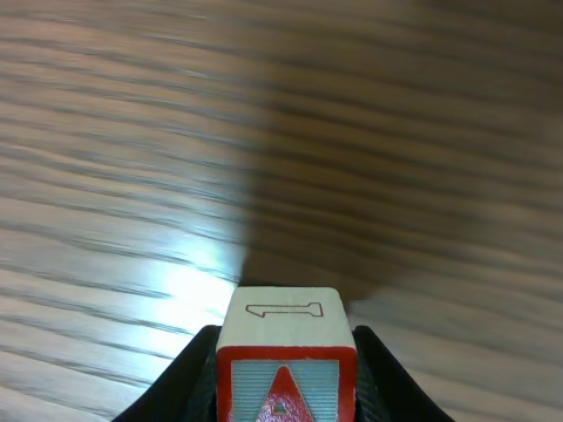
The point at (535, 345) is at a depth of 4 inches.
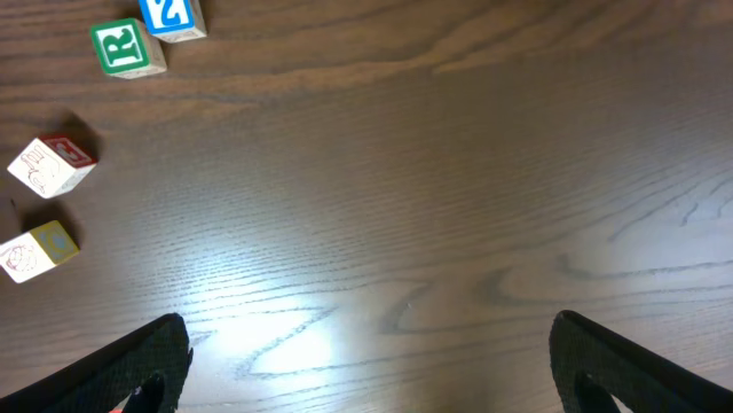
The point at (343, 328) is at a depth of 13 inches.
